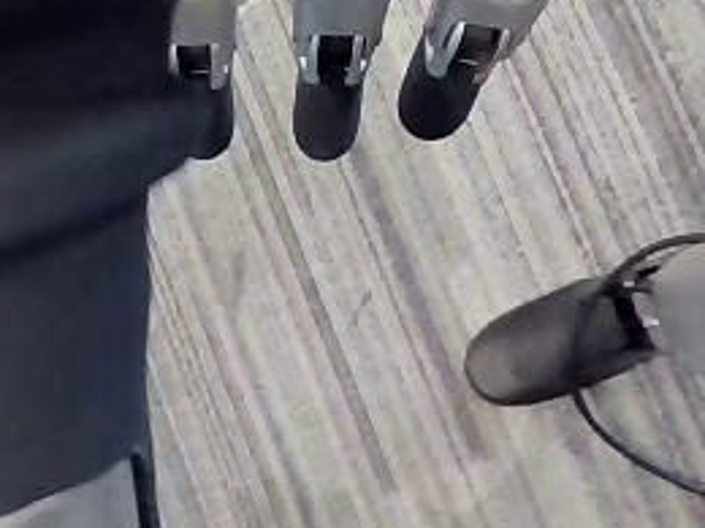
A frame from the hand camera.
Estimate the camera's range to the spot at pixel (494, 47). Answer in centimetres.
roughly 16.9 centimetres
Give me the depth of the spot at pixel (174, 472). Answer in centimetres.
roughly 64.1 centimetres
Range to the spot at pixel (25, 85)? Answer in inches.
roughly 2.0 inches
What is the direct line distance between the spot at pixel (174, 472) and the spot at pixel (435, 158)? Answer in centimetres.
roughly 31.4 centimetres
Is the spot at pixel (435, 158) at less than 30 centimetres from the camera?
no
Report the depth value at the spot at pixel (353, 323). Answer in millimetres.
roughly 629 millimetres
